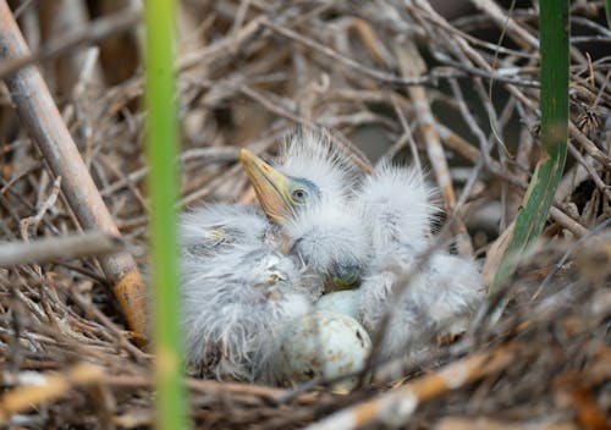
- Determine the physical width of the bird chick located at [403, 266]. Reply in plain English.
- Looks like 4.7 cm.
- Determine the physical width of the white egg located at [323, 348]. Reply in plain English.
- Looks like 3.2 cm.
